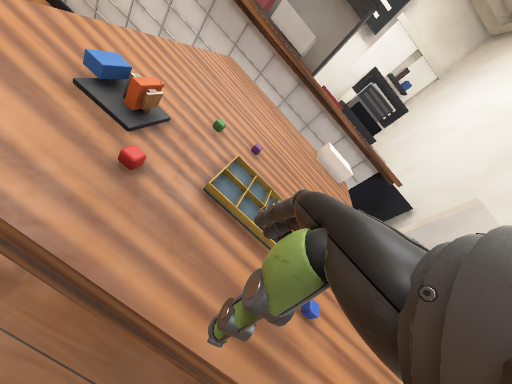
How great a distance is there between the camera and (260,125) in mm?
746

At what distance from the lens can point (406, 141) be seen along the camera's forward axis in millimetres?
2315

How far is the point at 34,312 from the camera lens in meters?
0.60

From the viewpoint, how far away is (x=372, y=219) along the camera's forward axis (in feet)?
0.27

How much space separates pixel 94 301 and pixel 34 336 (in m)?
0.71

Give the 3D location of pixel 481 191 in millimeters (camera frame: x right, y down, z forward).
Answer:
(1536, -3, 1260)

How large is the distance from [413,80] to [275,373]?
415.1cm

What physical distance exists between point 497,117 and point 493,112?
0.11 meters

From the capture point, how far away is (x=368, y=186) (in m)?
1.53

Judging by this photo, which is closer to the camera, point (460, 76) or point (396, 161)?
point (396, 161)

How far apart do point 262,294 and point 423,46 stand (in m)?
4.19

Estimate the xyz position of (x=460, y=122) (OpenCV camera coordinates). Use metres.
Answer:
(2.059, -0.700, 1.862)

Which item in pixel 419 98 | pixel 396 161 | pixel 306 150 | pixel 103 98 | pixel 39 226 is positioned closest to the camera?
pixel 39 226

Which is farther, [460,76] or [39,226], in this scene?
[460,76]

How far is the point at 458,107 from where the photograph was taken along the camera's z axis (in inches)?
80.57

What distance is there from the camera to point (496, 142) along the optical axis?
1.43 meters

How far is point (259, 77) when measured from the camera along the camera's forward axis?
4.222 feet

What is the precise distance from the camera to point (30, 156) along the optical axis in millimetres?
201

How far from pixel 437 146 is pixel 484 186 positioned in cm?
77.2

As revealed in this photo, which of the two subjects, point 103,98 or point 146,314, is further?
point 103,98

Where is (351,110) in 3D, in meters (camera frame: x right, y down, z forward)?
(0.693, -0.592, 1.343)

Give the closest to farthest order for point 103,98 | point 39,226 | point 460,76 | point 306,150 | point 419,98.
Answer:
1. point 39,226
2. point 103,98
3. point 306,150
4. point 460,76
5. point 419,98

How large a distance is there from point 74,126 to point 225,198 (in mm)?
232
